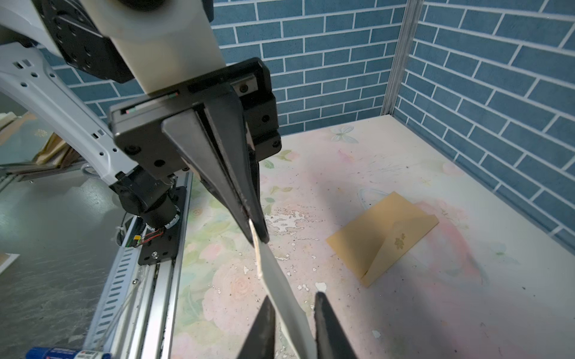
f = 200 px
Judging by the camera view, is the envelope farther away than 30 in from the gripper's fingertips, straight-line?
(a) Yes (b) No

(b)

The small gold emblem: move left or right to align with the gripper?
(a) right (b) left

(b)

